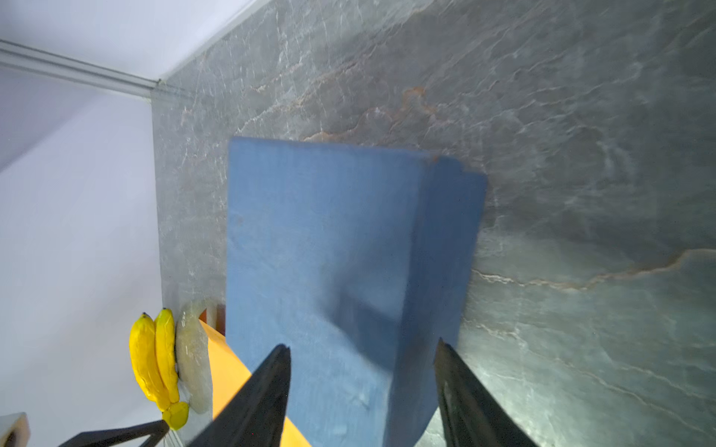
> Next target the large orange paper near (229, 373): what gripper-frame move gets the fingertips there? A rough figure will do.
left: 19 cm / down: 26 cm / forward: 17 cm
